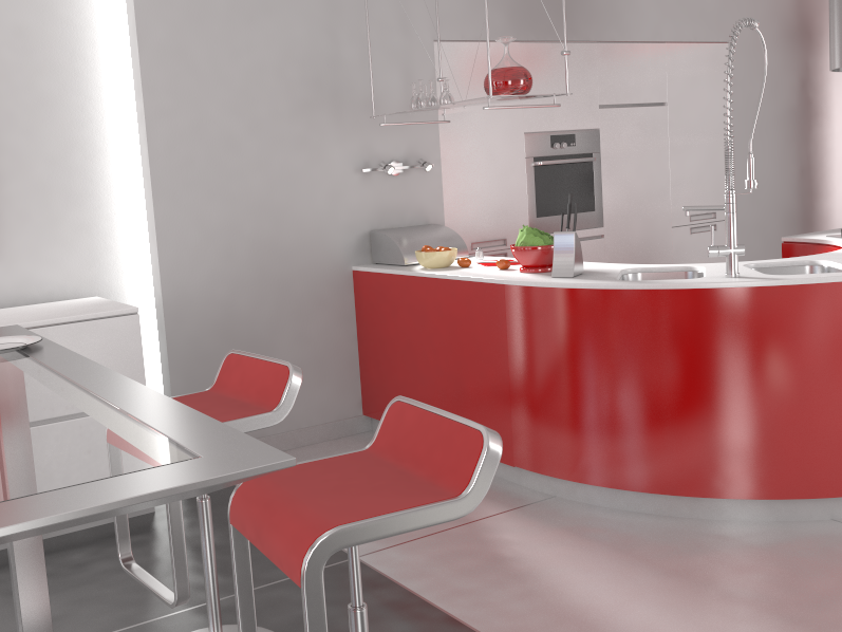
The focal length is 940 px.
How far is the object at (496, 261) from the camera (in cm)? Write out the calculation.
Edges: (478, 262), (518, 261)
Physical span ≈ 19.2 cm
Span in pixels = sqrt((518 - 478)^2 + (262 - 261)^2) = 40 px
Distance = focal length * physical span / span in pixels = 940 * 19.2 / 40 = 451.2 cm
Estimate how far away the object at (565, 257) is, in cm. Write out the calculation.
Edges: (567, 231), (567, 277)
Physical span ≈ 18.4 cm
Span in pixels = 277 - 231 = 46 px
Distance = focal length * physical span / span in pixels = 940 * 18.4 / 46 = 376.0 cm
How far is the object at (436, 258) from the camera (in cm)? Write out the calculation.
Edges: (415, 256), (457, 252)
Physical span ≈ 19.9 cm
Span in pixels = sqrt((457 - 415)^2 + (256 - 252)^2) = 42 px
Distance = focal length * physical span / span in pixels = 940 * 19.9 / 42 = 445.4 cm
